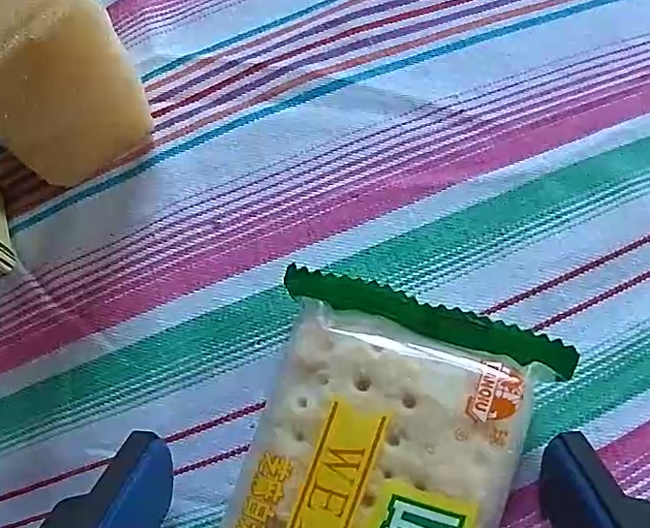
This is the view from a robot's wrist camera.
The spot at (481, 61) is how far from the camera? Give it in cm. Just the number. 15.2
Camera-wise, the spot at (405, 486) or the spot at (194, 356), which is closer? spot at (405, 486)
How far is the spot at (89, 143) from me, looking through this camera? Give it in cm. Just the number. 14.0
